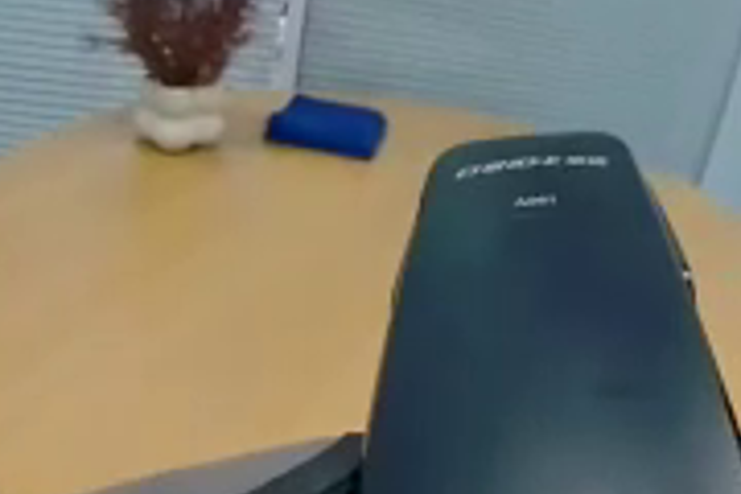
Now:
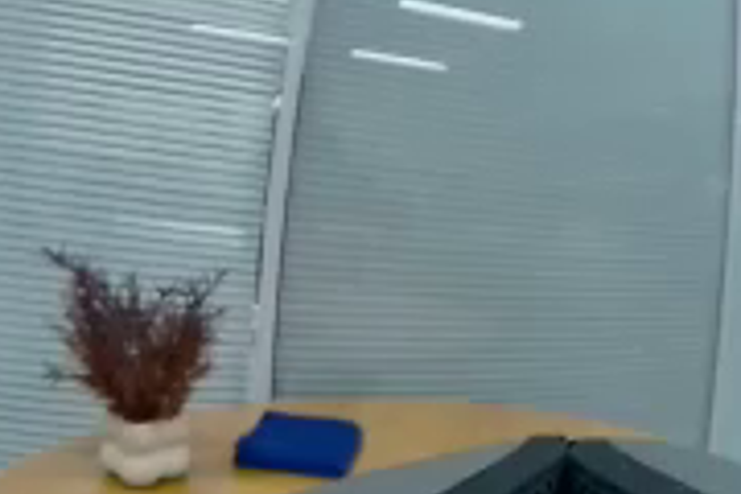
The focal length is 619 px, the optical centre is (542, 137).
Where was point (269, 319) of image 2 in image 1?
[296, 25]
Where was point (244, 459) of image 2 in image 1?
[276, 133]
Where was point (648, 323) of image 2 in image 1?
[662, 81]
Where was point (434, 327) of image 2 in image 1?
[457, 53]
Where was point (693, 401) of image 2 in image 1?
[690, 164]
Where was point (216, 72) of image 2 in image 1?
out of view
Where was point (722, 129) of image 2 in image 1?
out of view
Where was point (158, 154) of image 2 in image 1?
out of view
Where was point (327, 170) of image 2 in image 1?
out of view
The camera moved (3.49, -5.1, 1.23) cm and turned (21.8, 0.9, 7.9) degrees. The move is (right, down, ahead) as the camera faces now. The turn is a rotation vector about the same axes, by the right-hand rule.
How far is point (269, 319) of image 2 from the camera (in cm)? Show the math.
Same point in image 1: (296, 25)
Lens distortion: too large to triangulate
Depth by eye ≈ 105.6 cm
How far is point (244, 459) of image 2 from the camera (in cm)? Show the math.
Same point in image 1: (276, 133)
Lens distortion: too large to triangulate
Depth by eye ≈ 68.0 cm
